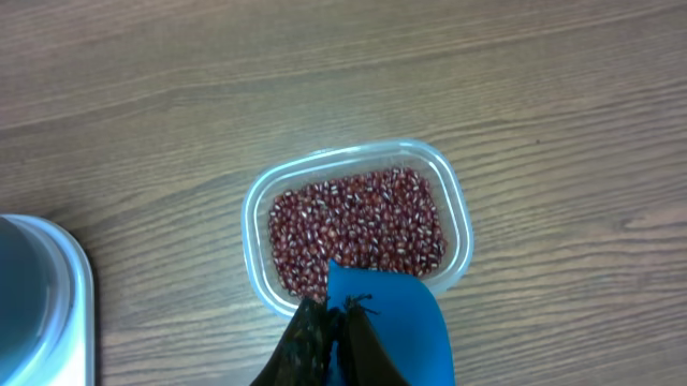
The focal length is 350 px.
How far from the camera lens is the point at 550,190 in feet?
1.067

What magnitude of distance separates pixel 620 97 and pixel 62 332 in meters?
0.551

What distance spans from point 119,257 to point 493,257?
338 mm

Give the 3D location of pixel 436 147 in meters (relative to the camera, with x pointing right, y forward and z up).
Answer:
(0.093, 0.337, 0.042)

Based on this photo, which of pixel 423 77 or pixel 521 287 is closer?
pixel 521 287

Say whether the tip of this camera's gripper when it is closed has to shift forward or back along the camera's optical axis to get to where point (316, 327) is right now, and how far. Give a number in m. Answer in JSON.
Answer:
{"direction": "back", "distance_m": 0.022}

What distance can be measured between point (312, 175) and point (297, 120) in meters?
0.096

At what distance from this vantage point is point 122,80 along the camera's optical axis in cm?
35.8

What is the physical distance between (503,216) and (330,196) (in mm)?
165

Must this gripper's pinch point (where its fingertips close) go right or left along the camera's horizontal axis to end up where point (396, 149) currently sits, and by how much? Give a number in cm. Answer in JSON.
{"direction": "right", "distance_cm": 4.3}

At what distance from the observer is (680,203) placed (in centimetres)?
32.1

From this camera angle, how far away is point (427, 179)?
27.8cm

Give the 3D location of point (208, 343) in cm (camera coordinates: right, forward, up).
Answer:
(-11.3, 29.7, -13.1)

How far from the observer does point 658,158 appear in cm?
33.2

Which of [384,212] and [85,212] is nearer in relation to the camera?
[384,212]

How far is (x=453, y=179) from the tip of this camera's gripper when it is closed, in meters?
0.183

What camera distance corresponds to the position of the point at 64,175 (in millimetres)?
334

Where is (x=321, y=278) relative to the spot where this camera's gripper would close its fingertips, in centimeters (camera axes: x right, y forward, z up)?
(-1.4, 16.4, -3.0)

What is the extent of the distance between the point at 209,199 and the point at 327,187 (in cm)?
12.1

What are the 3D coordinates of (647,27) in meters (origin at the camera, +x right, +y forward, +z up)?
(0.326, 0.366, 0.174)

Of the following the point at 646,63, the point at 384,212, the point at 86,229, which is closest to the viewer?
the point at 384,212

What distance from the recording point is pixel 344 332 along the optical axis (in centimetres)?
7.4

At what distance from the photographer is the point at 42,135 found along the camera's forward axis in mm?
344

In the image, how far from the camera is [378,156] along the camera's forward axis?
0.870 feet

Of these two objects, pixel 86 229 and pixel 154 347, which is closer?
pixel 154 347

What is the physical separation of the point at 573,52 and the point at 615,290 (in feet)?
0.786

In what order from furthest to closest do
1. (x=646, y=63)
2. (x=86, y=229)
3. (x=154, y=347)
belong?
(x=646, y=63), (x=86, y=229), (x=154, y=347)
